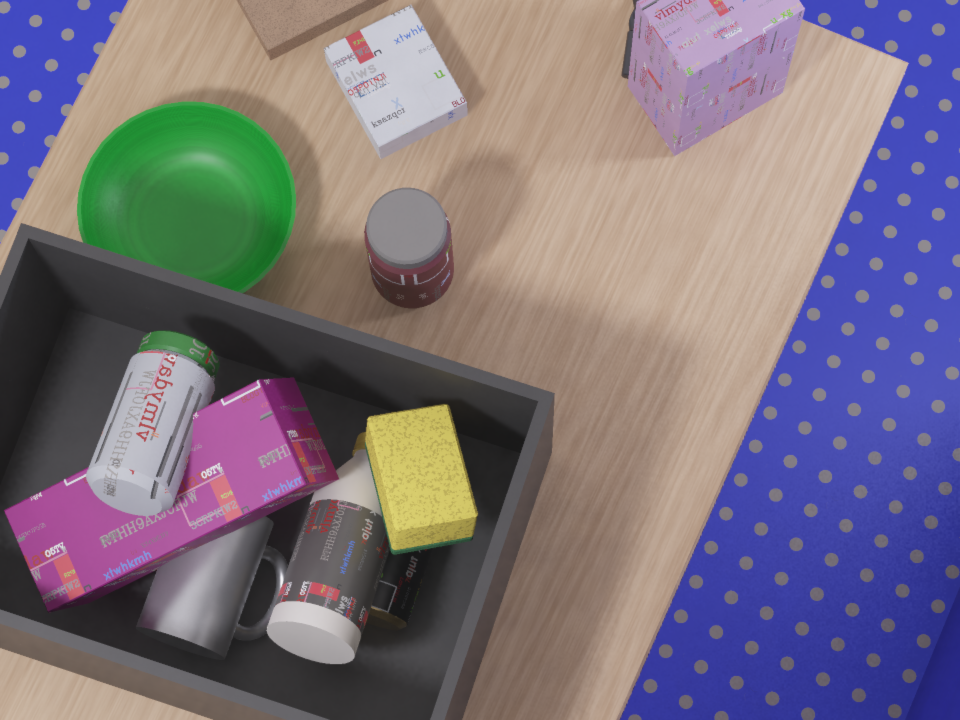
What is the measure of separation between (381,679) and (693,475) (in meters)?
0.27

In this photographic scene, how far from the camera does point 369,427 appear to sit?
1.78m

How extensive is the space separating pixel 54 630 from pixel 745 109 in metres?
0.65

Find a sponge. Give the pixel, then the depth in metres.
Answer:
(420, 479), 1.759 metres

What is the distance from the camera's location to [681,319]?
1934 mm

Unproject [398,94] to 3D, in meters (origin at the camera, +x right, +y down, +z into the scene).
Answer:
(-0.060, -0.197, 1.953)

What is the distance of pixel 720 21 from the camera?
182.1cm

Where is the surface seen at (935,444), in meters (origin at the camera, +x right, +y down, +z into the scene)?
(0.441, 0.082, 2.549)

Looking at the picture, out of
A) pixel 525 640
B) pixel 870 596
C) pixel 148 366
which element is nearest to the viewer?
pixel 148 366

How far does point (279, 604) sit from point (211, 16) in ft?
1.62

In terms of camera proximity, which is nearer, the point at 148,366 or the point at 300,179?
the point at 148,366

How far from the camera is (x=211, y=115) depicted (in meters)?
1.95

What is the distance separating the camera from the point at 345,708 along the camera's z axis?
1.86 meters

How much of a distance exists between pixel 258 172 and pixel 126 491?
322 mm

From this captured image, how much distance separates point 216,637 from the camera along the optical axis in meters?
1.81

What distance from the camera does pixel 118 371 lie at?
6.322 ft

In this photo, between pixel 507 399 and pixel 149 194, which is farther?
pixel 149 194

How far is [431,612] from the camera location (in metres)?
1.88

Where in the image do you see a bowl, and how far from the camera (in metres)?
(190, 194), 1.961 metres
